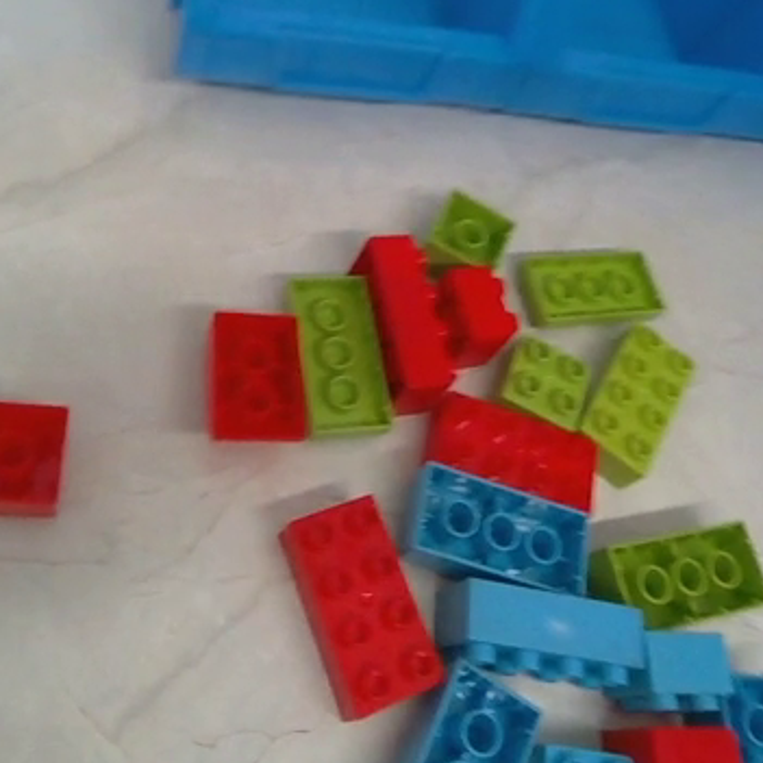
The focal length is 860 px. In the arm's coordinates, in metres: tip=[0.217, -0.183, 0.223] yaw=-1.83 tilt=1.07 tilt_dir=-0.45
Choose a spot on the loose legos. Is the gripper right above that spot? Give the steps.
Loose legos: at (507, 490)
Where the gripper would land: (142, 736)
Offset right in the picture ≈ 0.116 m
Offset up in the picture ≈ 0.077 m
Picture right, in the arm's axes = (cos(yaw), sin(yaw)) = (cos(-1.83), sin(-1.83)) = (-0.256, -0.967)
Picture up, in the arm's axes = (-sin(yaw), cos(yaw)) = (0.967, -0.256)
Move = offset right * picture right + offset up * picture up = 0.116 * (-0.256, -0.967) + 0.077 * (0.967, -0.256) = (0.045, -0.132) m
Target = tip + move = (0.217, -0.183) + (0.045, -0.132) = (0.262, -0.315) m
Distance to move = sqrt(0.045^2 + (-0.132)^2) = 0.139 m
Lined up (within 0.02 m)? 0.139 >= 0.02, so no
